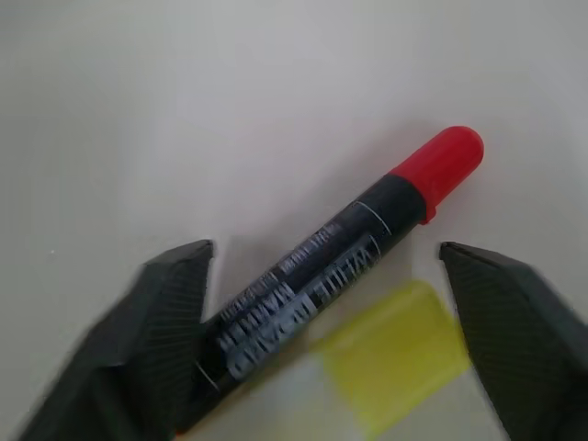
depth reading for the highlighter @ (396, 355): 10.2 cm.
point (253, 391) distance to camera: 10.2 cm.
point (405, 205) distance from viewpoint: 10.7 cm.
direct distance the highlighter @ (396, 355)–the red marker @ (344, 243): 3.5 cm.
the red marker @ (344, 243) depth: 10.1 cm.
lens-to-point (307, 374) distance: 10.2 cm.
